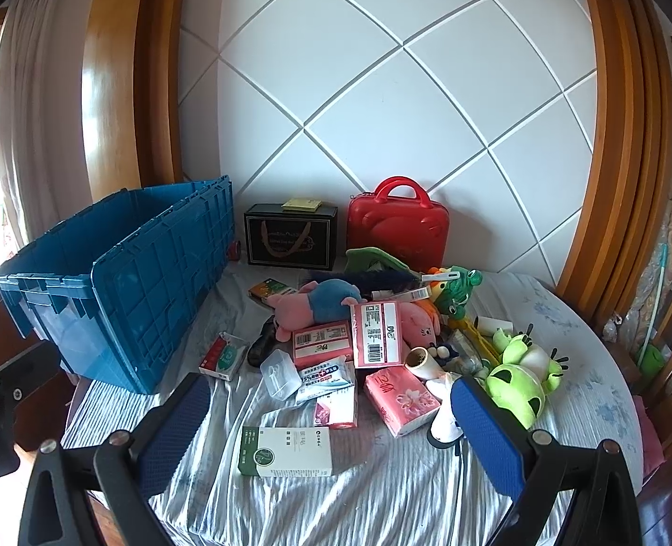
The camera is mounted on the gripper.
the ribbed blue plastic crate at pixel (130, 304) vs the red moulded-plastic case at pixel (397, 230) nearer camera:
The ribbed blue plastic crate
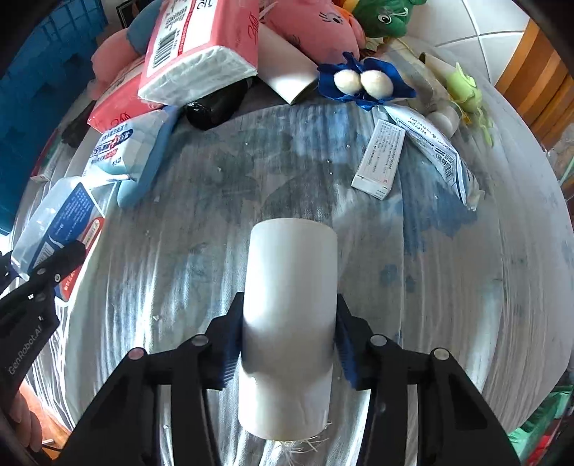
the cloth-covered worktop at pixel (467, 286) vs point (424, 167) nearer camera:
The cloth-covered worktop at pixel (467, 286)
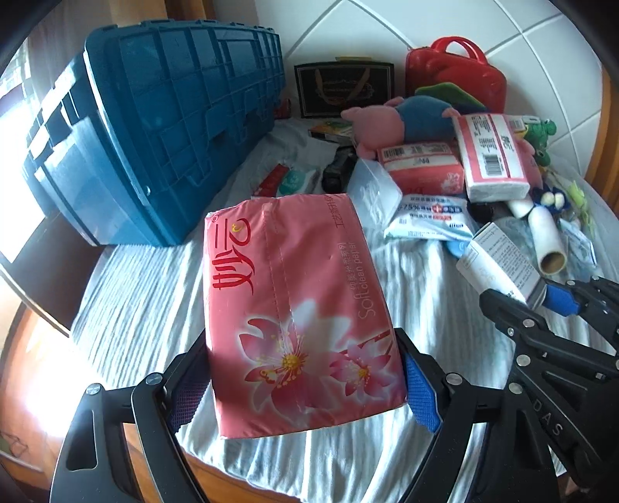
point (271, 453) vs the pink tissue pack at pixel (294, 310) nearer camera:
The pink tissue pack at pixel (294, 310)
